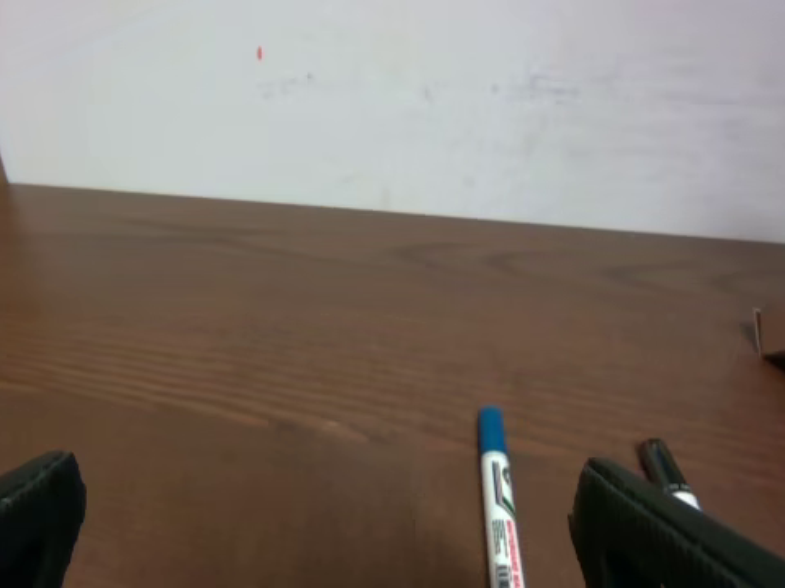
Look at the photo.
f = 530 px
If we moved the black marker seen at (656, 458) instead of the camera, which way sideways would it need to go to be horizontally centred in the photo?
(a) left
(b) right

(a)

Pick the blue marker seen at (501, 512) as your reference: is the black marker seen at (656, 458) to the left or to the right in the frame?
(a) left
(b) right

(b)

